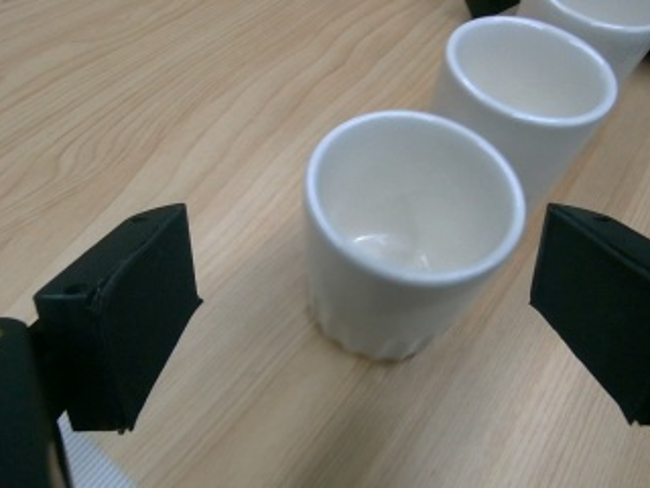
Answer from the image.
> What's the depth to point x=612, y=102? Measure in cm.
15.2cm
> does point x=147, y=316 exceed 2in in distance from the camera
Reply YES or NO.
YES
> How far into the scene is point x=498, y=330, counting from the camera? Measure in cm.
17.8cm
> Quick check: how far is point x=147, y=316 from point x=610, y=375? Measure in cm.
8.4cm
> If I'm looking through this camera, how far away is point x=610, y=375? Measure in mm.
77mm
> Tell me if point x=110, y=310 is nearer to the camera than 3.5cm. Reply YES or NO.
NO
